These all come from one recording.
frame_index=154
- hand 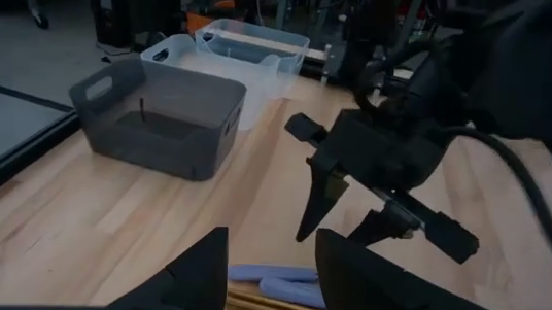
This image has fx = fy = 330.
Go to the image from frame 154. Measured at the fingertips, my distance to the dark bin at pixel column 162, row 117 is 449 mm.
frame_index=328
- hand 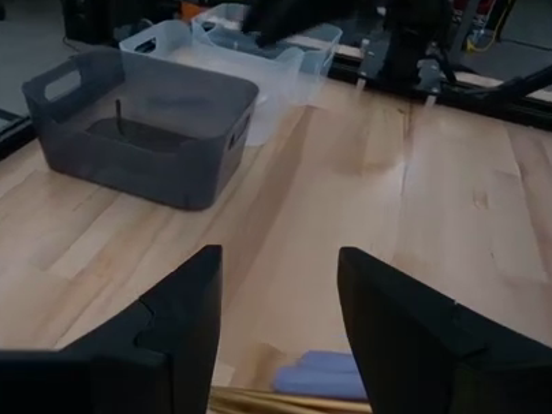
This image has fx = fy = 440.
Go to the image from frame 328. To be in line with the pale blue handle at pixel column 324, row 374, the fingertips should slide 41 mm right.
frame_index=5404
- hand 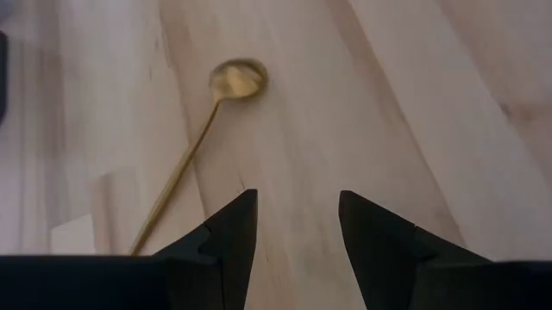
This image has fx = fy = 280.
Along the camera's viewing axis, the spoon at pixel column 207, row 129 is 198 mm out.
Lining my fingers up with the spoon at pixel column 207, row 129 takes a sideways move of 60 mm left.
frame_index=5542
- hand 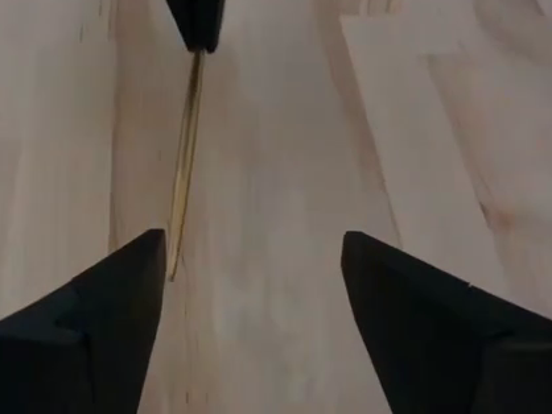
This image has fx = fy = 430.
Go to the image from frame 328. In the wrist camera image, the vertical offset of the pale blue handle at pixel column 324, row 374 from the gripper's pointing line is 154 mm down.
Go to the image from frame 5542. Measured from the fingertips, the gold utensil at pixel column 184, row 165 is 117 mm away.
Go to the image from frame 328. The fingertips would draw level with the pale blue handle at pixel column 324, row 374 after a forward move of 134 mm.
